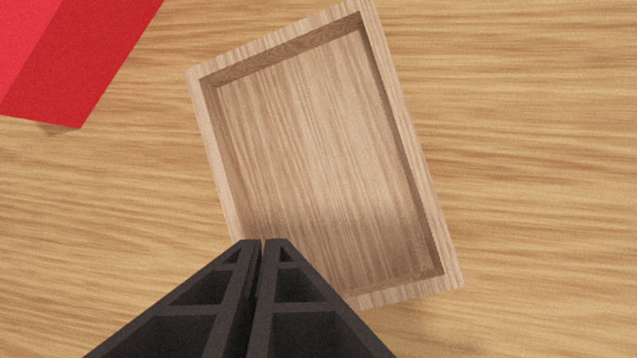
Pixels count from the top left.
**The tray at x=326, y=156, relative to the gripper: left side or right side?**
Right

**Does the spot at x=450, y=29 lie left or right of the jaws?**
Right

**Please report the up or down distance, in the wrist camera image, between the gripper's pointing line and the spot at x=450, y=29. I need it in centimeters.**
6.2 cm up

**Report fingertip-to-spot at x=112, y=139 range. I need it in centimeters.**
18.1 cm

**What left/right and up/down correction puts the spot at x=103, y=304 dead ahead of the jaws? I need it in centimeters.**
10.8 cm left; 9.0 cm down

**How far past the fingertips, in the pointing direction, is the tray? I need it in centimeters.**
11.1 cm

